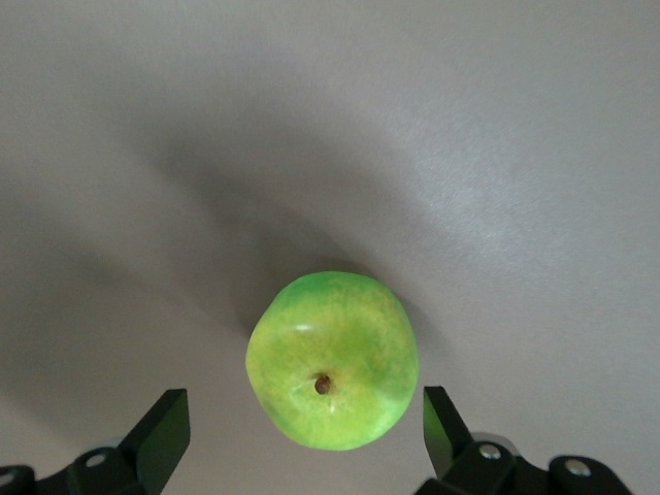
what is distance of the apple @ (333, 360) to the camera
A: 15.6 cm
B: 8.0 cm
A
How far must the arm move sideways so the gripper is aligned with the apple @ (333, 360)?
1.1 cm to the right
